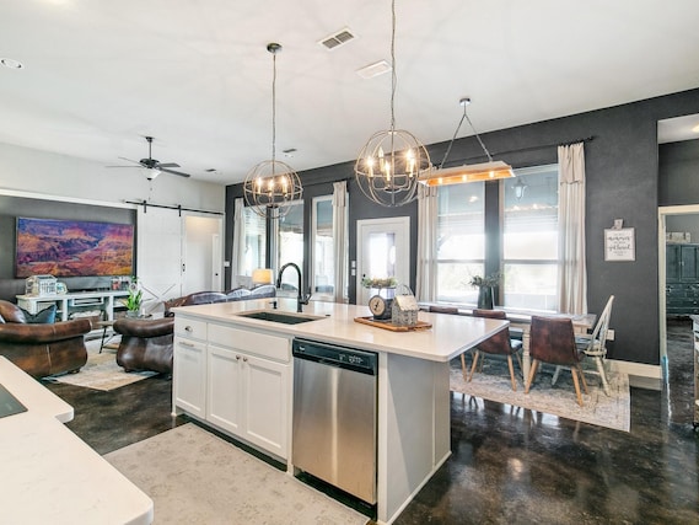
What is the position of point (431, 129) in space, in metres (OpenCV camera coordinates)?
(1.17, -1.91, 5.34)

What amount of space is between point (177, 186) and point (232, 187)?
1348 millimetres

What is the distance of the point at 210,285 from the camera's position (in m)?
8.70

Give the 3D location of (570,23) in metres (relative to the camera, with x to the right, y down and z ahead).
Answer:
(1.75, -1.89, 3.00)

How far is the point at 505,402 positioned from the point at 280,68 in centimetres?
393

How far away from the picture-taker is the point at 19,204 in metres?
5.81

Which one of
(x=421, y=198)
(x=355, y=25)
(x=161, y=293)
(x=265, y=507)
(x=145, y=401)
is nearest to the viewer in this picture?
(x=265, y=507)

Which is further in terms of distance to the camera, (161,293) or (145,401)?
(161,293)

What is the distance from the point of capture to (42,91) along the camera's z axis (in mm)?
3992

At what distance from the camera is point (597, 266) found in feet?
15.4

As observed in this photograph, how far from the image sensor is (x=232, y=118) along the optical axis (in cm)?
484

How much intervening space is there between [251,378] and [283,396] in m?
0.32

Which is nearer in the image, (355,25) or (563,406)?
(355,25)

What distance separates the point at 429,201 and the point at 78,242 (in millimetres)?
6200

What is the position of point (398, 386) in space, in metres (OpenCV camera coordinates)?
(0.26, 0.68, 2.03)

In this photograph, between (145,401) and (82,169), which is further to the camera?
(82,169)

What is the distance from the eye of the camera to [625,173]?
14.9ft

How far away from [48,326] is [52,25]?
295 cm

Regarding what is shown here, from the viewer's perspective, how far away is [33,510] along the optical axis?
1.92ft

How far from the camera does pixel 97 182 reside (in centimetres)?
675

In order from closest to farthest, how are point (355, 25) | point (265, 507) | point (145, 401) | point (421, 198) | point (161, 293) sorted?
point (265, 507) → point (355, 25) → point (145, 401) → point (421, 198) → point (161, 293)

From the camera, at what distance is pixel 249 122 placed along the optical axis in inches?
195

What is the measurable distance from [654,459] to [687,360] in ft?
12.2
